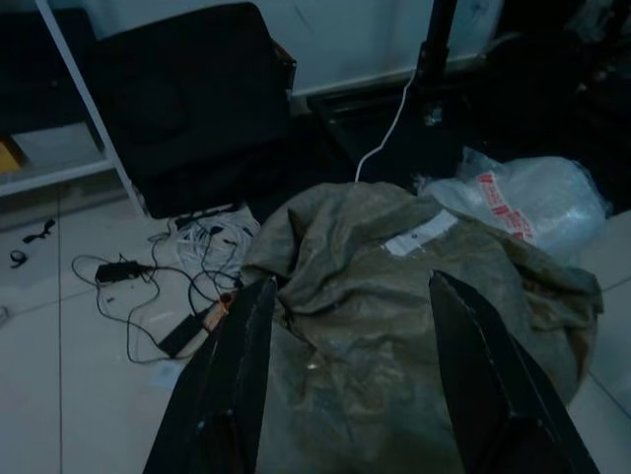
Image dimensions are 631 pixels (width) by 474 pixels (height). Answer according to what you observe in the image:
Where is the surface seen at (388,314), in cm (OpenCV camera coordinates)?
(9.3, 10.1, 52.8)

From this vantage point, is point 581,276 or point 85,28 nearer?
point 581,276

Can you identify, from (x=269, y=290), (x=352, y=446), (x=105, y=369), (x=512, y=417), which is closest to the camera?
(x=512, y=417)

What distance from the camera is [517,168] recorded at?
100.1 cm

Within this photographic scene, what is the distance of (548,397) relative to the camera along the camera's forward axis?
72mm

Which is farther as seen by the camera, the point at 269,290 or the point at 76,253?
the point at 76,253

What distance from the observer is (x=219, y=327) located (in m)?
0.090

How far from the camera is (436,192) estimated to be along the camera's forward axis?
0.965 metres

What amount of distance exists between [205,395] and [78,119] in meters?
1.218

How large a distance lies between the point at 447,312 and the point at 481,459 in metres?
0.033

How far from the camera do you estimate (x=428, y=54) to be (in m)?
1.360

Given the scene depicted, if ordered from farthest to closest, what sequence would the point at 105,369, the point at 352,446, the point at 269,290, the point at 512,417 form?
the point at 105,369 → the point at 352,446 → the point at 269,290 → the point at 512,417

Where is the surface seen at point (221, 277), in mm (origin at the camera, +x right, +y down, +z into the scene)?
(-266, 112, 1108)

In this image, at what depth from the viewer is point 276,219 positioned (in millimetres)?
544

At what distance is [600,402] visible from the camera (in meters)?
0.874

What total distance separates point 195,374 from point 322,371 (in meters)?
0.469

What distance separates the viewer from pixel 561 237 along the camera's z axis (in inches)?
33.70

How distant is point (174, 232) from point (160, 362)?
0.419m

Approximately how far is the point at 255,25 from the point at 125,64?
33.8 centimetres

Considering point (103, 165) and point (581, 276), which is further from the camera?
point (103, 165)

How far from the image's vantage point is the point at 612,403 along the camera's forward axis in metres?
0.878

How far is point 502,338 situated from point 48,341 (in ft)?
3.953

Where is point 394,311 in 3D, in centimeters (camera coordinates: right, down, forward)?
(10.0, 9.7, 52.8)
